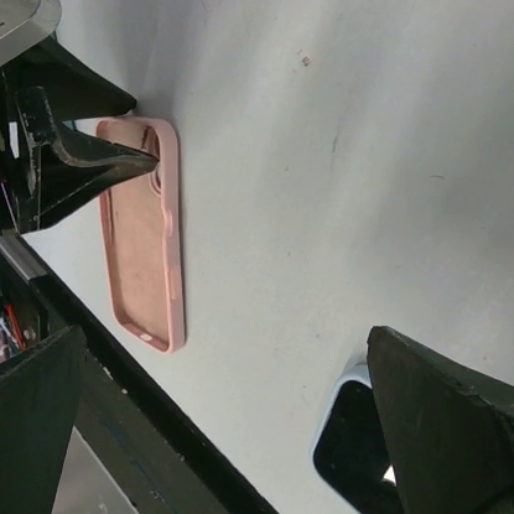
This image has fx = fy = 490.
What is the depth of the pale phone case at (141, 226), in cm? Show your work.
Physical size ≈ 15.3 cm
Endpoints: (135, 118), (148, 343)
Size in pixels = √((148 - 135)² + (343 - 118)²) = 225 px
Depth = focal length × physical size / size in pixels = 490 × 15.3 / 225 = 33.3 cm
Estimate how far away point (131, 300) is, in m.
0.36
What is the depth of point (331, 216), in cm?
21.4
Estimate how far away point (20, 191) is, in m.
0.22
